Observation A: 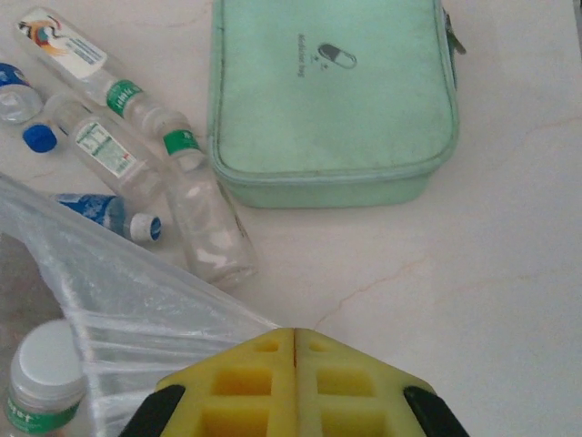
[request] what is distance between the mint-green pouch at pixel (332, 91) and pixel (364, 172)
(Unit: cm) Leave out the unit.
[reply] 8.6
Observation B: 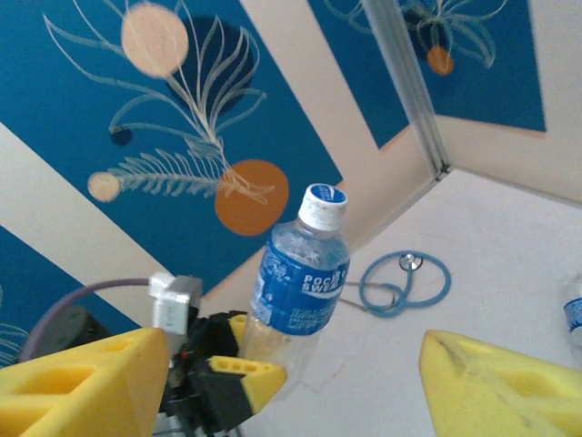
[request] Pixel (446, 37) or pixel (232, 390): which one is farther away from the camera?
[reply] pixel (446, 37)
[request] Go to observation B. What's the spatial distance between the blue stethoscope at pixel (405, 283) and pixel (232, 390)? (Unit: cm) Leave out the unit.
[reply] 47.5
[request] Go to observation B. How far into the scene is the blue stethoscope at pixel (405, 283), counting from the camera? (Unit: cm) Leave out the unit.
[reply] 68.1
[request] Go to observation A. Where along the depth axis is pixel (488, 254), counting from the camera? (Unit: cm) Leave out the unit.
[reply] 36.8
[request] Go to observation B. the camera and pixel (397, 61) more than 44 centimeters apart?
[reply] Yes
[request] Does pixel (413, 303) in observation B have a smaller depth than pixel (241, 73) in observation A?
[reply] No
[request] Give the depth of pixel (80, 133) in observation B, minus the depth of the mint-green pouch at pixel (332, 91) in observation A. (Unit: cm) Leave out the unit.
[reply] 23.6
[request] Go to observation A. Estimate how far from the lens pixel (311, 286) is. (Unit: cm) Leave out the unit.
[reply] 37.7
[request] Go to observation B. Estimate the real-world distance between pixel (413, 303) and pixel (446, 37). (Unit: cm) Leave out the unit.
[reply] 47.8
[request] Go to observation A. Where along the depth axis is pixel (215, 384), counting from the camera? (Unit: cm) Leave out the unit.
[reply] 6.7
